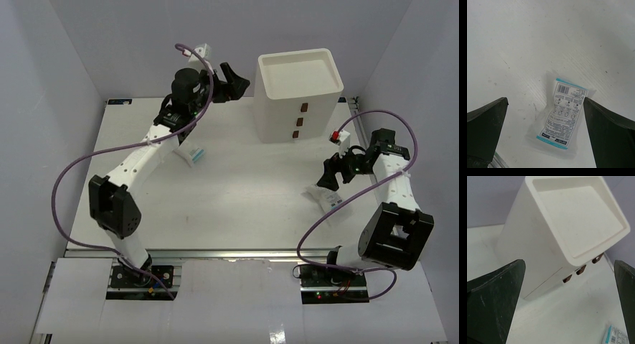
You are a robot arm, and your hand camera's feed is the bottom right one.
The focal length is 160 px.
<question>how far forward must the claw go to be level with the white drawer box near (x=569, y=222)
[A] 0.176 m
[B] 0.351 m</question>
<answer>[A]</answer>
